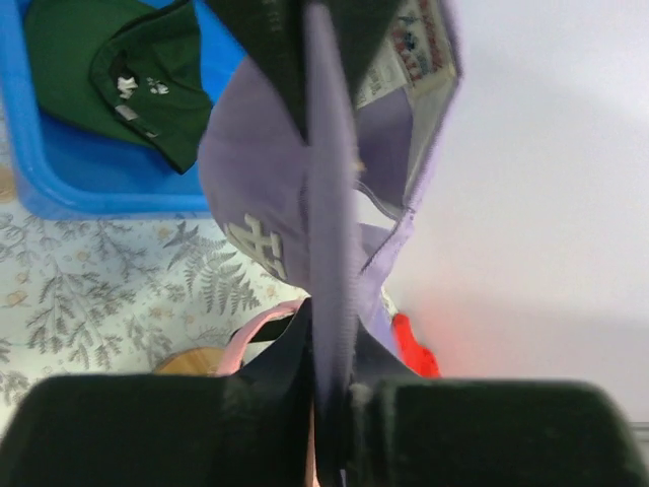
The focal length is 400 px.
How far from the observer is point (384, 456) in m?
0.03

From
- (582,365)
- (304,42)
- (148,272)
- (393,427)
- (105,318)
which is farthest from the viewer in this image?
(582,365)

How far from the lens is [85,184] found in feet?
1.38

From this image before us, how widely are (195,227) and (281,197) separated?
39.6cm

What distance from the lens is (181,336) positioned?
45.9cm

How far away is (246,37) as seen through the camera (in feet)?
0.30

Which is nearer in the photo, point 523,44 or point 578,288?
point 523,44

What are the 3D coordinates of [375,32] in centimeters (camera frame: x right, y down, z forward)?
(1.1, -4.8, 8.7)

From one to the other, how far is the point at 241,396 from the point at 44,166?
31.7 cm

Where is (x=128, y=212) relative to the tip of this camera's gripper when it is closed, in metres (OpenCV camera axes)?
(-0.160, -0.047, 0.169)

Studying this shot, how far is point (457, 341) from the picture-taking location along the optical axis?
0.84 m

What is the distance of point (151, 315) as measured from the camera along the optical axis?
439mm

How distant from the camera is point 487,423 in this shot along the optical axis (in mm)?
32

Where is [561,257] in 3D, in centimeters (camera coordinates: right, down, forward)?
(38.8, 1.5, 65.5)

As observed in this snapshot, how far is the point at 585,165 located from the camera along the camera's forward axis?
57.1 centimetres

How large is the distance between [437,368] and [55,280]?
76.1 centimetres

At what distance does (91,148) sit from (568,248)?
69.4 centimetres

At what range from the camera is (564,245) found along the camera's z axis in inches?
25.31

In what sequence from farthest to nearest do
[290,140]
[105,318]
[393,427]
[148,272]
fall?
[148,272] > [105,318] > [290,140] > [393,427]

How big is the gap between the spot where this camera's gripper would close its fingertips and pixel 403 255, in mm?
654

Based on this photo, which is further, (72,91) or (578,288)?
(578,288)

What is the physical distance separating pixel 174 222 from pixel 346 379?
1.525ft

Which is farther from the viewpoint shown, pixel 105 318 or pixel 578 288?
pixel 578 288

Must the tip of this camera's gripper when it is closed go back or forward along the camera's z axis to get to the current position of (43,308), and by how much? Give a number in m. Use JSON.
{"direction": "forward", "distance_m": 0.211}

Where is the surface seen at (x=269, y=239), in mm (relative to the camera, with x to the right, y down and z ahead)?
(-24, -3, 163)

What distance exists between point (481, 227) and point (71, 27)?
0.64 m

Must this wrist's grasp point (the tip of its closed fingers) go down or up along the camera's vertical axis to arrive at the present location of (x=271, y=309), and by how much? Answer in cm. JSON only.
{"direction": "down", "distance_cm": 3.5}
